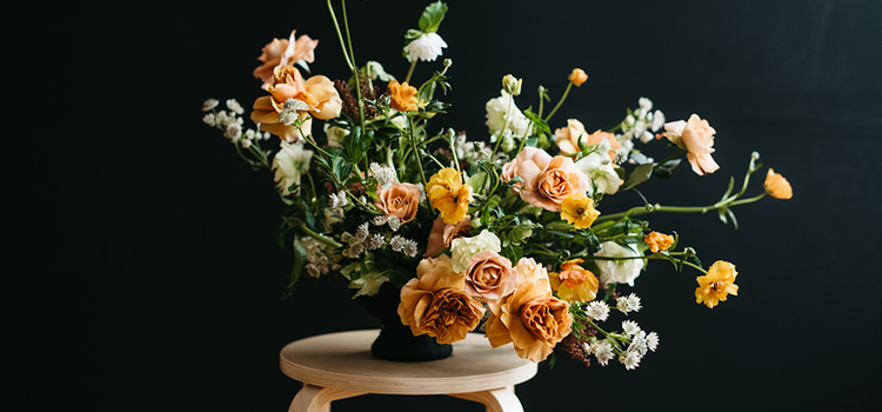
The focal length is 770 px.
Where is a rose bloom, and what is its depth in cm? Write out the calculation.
Location: (529, 316)
Edges: (525, 358), (535, 263)
Size in the image = √((535 − 525)² + (358 − 263)²) = 96 px
True size ≈ 11.7 cm
Depth = focal length × true size ÷ size in the image = 770 × 11.7 ÷ 96 = 93.8 cm
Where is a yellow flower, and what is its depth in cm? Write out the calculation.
Location: (449, 194)
Edges: (441, 170), (458, 221)
Size in the image = √((458 − 441)² + (221 − 170)²) = 54 px
True size ≈ 6.6 cm
Depth = focal length × true size ÷ size in the image = 770 × 6.6 ÷ 54 = 94.1 cm
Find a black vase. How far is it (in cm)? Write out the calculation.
Location: (398, 331)
Edges: (363, 296), (426, 360)
Size in the image = √((426 − 363)² + (360 − 296)²) = 90 px
True size ≈ 13.6 cm
Depth = focal length × true size ÷ size in the image = 770 × 13.6 ÷ 90 = 116.4 cm
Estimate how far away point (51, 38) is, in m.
1.61
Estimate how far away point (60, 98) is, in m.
1.61
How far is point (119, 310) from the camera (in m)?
1.64
